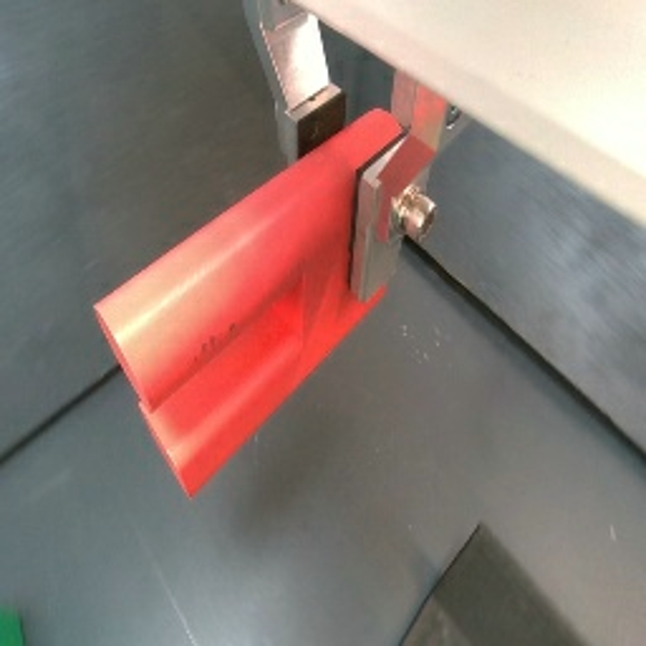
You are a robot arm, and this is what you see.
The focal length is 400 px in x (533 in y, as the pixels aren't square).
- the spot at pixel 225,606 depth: 207mm
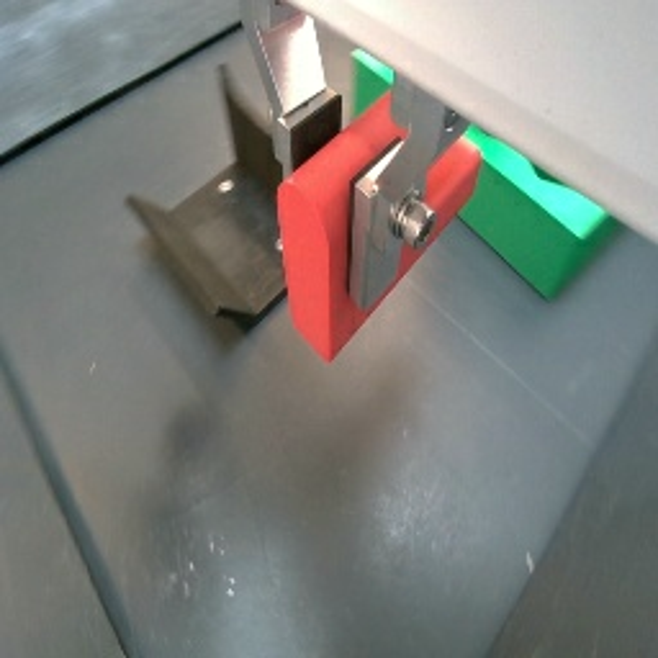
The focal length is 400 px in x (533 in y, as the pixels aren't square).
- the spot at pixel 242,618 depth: 210mm
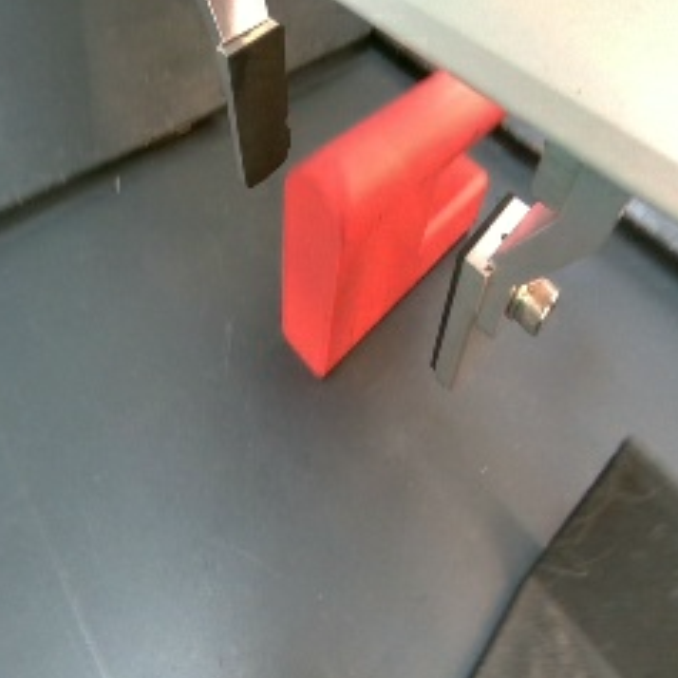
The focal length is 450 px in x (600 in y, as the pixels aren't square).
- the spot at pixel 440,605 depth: 132mm
